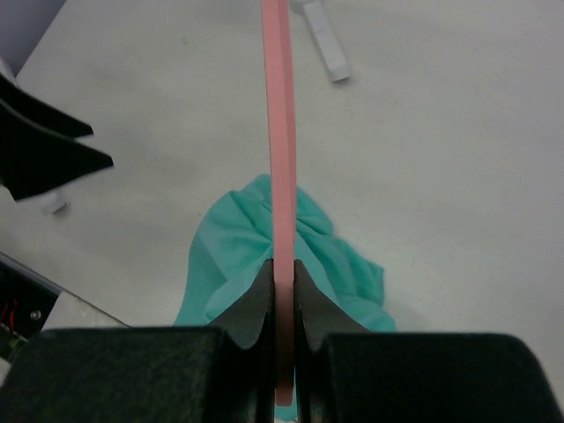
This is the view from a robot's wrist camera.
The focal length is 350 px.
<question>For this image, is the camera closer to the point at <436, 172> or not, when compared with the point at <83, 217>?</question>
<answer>Yes.</answer>
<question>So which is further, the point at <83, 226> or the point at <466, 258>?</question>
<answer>The point at <83, 226>.</answer>
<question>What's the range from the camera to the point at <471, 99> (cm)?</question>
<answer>About 49.9cm.</answer>
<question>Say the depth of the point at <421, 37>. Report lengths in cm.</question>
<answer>About 53.9cm.</answer>
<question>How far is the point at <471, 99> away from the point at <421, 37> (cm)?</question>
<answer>About 13.0cm.</answer>
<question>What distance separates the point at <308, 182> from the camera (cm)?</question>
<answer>About 50.6cm.</answer>
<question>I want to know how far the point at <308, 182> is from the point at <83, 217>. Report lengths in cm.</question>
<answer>About 36.8cm.</answer>
